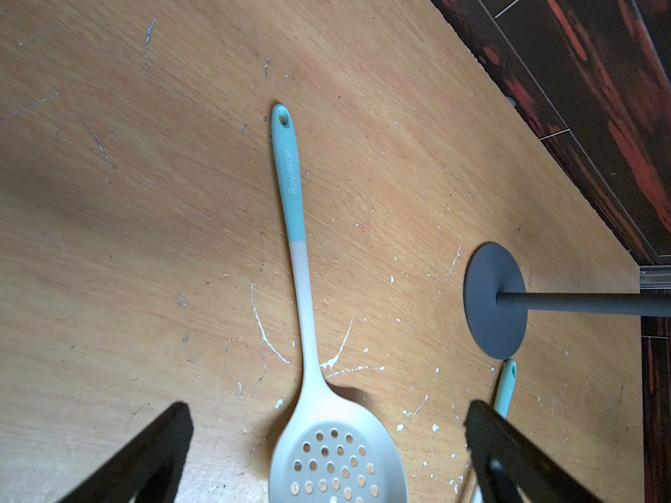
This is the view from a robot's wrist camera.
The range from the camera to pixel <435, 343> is 0.309 m.
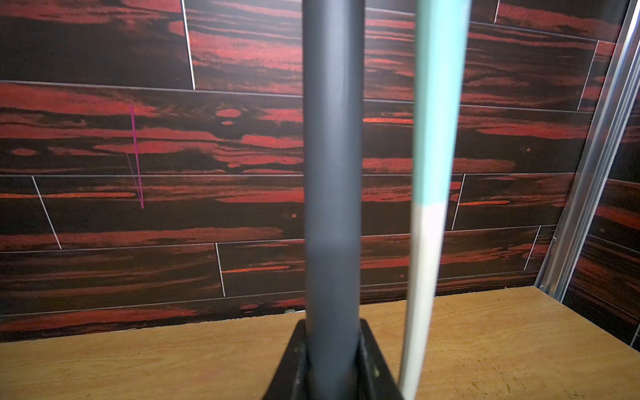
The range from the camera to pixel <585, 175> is 0.450 m.
